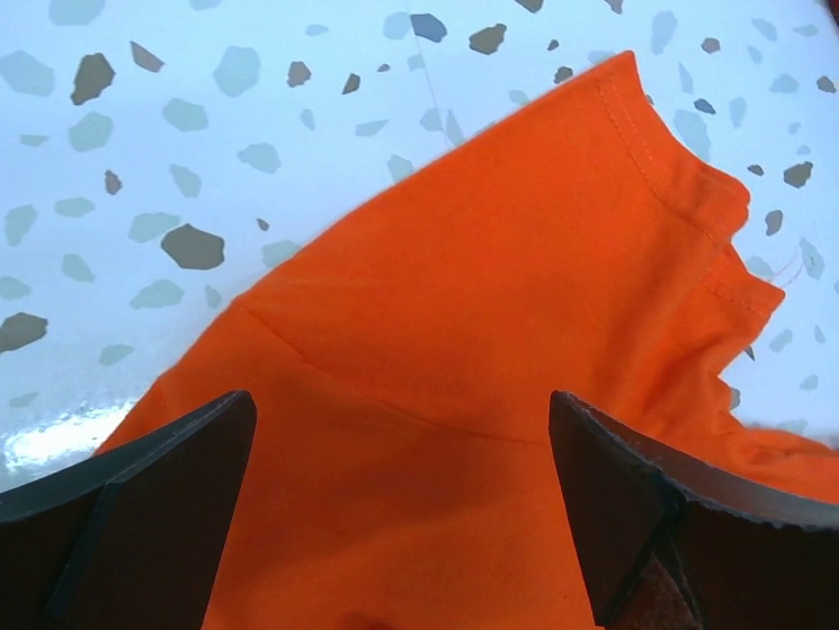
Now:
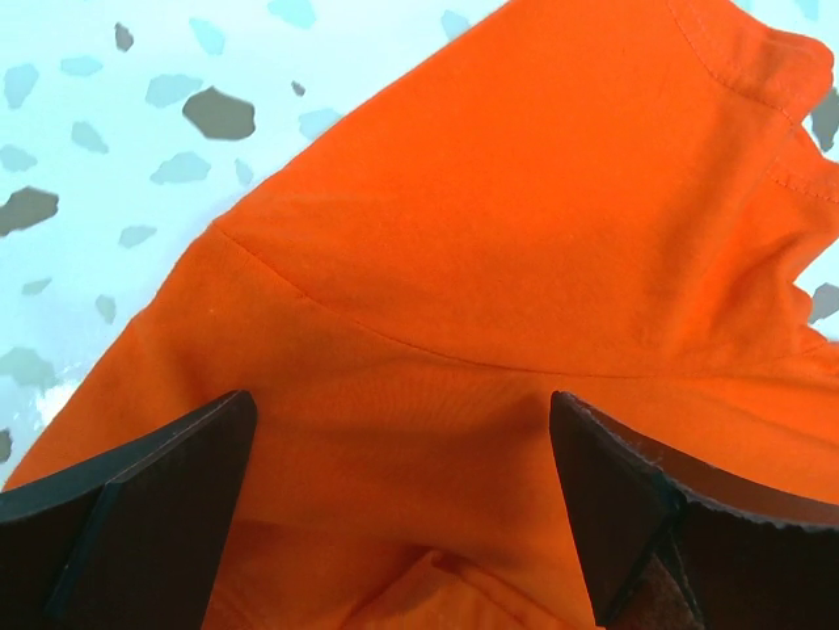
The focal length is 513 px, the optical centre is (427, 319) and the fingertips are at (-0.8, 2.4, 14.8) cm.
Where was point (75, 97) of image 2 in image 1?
[67, 233]
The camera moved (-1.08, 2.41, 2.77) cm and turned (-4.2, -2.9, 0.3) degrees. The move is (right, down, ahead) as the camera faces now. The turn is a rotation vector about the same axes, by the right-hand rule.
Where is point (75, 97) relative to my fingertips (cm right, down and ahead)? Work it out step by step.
Same point in image 1: (67, 233)
Lens distortion: small
With the camera's turn undone = (67, 233) rotated by (4.2, 2.9, -0.3) degrees = (99, 199)
Parallax in y = 199 - 97 = 102 px
Pixels from centre = 199 - 319 = -120 px
Depth = (focal length * move down - pixels from centre * move ahead) / parallax = (513 * 2.41 - (-120) * 2.77) / 102 = (1236.33 - (-332.4)) / 102 = 1568.73 / 102 = 15.4 cm
Right of the camera ≈ -10.8 cm
Down from the camera ≈ -6.7 cm
Offset = (right, down, depth) - fingertips = (-10.8, -6.7, 15.4) - (-0.8, 2.4, 14.8) = (-10.0, -9.1, 0.6) cm
Between the fingers? no
